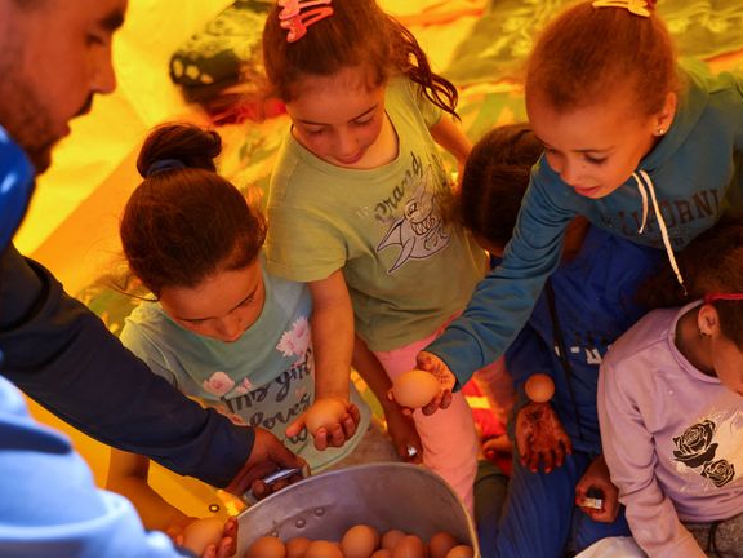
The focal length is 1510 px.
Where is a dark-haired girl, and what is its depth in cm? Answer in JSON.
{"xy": [219, 318], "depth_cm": 181.0}
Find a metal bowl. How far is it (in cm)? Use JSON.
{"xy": [360, 504], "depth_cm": 171.9}
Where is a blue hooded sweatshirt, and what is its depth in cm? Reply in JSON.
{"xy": [646, 202], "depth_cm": 172.0}
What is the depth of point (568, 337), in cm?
196.3
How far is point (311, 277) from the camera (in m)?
1.891
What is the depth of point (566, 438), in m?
2.032
